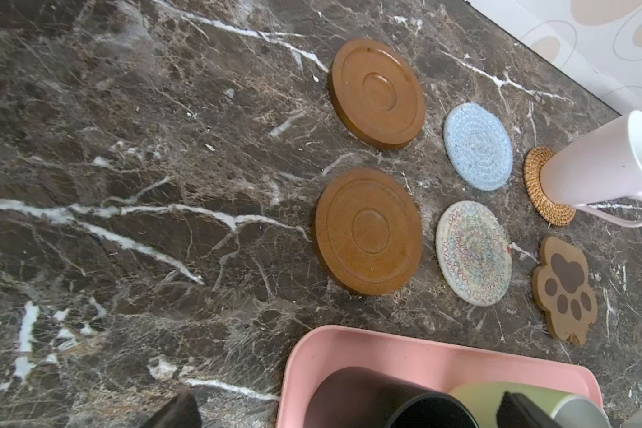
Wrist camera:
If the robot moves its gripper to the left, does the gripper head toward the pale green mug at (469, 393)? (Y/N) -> N
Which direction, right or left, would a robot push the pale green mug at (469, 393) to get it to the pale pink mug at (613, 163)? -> right
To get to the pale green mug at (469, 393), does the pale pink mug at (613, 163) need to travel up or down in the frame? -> down
